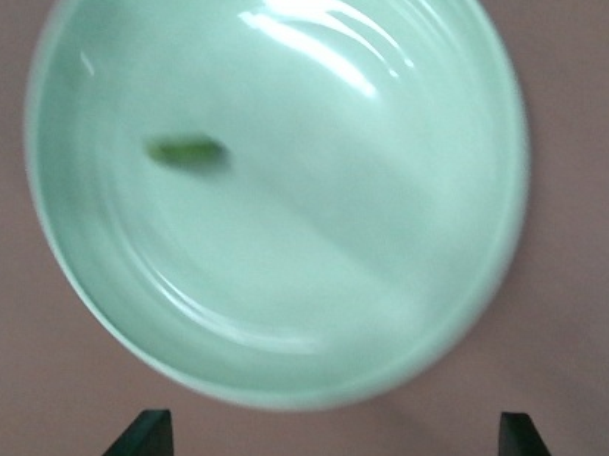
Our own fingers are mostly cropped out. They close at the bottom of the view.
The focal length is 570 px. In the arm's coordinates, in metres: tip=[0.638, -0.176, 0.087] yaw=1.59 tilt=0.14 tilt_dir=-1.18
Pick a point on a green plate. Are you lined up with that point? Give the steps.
Green plate: pixel (302, 268)
Where the gripper would land: (369, 355)
Error right in the picture ≈ -0.030 m
Error up in the picture ≈ 0.035 m
Picture right, in the arm's axes = (cos(yaw), sin(yaw)) = (cos(1.59), sin(1.59)) = (-0.019, 1.000)
Picture up, in the arm's axes = (-sin(yaw), cos(yaw)) = (-1.000, -0.019)
Move = error right × picture right + error up × picture up = -0.030 × (-0.019, 1.000) + 0.035 × (-1.000, -0.019) = (-0.034, -0.031) m
Target = tip + move = (0.638, -0.176) + (-0.034, -0.031) = (0.604, -0.207) m
Distance to move = √((-0.034)² + (-0.031)²) = 0.046 m
Lined up (within 0.02 m)? 0.046 ≥ 0.02, so no
